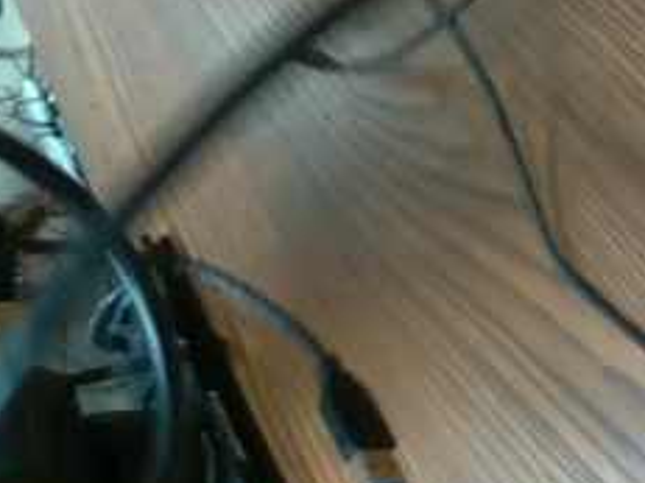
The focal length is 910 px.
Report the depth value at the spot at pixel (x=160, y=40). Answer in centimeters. 60.1cm
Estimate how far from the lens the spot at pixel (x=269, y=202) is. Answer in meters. 0.496m
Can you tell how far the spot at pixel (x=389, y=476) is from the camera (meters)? 0.406m
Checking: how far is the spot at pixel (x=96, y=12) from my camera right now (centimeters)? 68.4cm
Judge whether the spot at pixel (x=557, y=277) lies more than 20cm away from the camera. yes
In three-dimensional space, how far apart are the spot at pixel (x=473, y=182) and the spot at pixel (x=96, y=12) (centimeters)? 41.0cm
